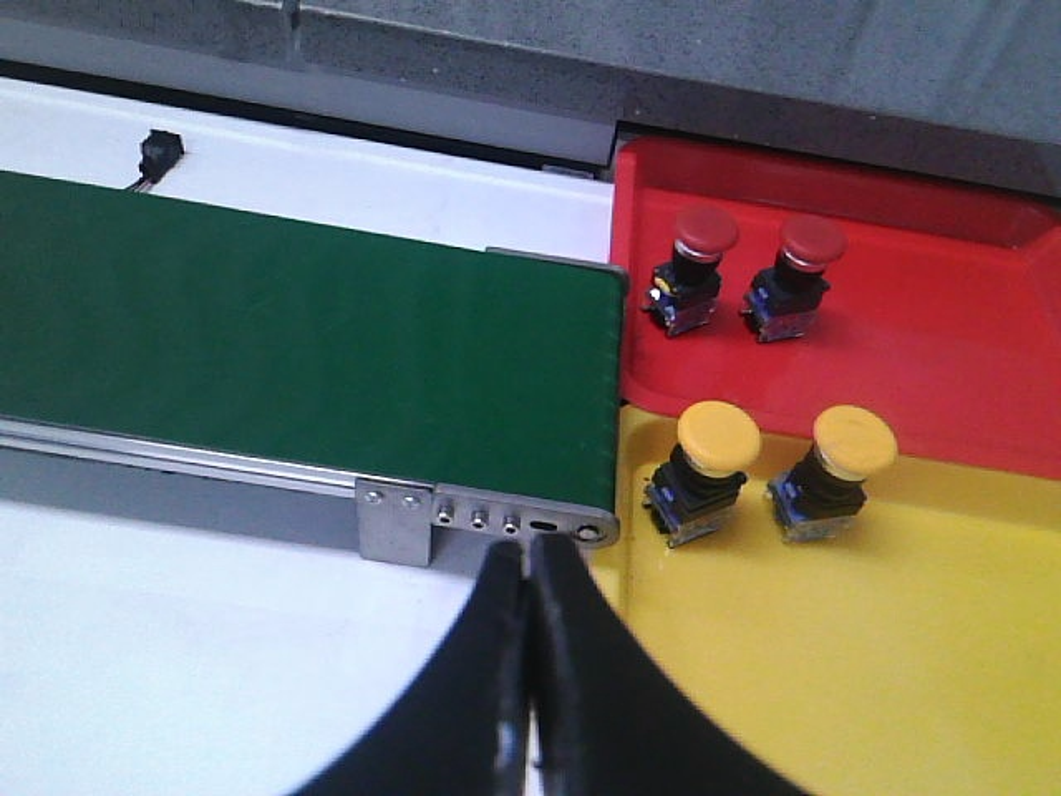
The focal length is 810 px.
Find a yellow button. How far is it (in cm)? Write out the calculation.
Position in the image: (720, 440)
Edge pixels: (678, 439), (760, 439)
Span in pixels = 760 − 678 = 82 px
Physical span ≈ 3.6 cm
Depth = focal length × physical span / span in pixels = 810 × 3.6 / 82 = 35.6 cm
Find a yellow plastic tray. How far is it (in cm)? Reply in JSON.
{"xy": [882, 659], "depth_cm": 38.3}
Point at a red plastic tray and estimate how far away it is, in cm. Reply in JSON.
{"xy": [934, 332], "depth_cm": 53.1}
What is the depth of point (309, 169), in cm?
57.5
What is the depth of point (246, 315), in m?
0.39
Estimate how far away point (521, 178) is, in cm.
59.5
